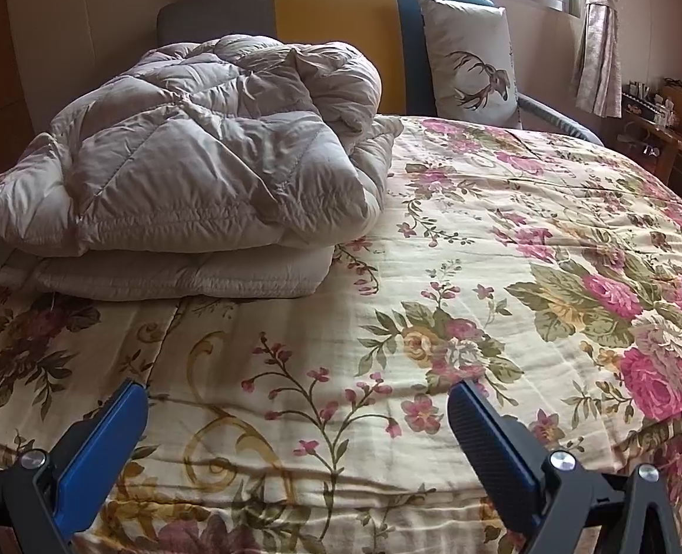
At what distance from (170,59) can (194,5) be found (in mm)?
899

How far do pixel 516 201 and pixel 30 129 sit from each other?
1.903 metres

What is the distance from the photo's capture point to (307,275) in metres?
0.205

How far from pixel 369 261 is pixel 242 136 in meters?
0.117

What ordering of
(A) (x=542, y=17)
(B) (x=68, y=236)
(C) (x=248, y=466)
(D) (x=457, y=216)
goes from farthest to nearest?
(A) (x=542, y=17) → (D) (x=457, y=216) → (B) (x=68, y=236) → (C) (x=248, y=466)

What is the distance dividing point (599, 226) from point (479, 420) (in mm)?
329

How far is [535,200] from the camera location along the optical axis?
334 millimetres

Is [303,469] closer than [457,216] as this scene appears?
Yes

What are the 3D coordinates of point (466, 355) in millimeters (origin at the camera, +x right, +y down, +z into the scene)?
(65, 40, 177)

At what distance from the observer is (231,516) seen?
106mm

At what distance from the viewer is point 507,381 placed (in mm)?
162

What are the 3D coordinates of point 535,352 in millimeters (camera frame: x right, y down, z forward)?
(109, 41, 178)

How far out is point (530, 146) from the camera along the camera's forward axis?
18.32 inches

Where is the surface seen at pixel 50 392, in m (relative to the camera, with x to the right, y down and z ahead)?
(-0.147, 0.061, 0.135)

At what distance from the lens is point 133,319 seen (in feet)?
0.607

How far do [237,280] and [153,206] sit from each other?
0.062m

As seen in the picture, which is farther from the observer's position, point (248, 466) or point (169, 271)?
point (169, 271)

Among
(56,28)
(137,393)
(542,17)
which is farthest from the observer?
(542,17)

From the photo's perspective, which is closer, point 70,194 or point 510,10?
point 70,194

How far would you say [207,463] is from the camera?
12.1 cm

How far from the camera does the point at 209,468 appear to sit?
0.119 m

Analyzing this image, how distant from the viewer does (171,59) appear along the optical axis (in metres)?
0.294

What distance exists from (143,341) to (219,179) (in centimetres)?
9.5
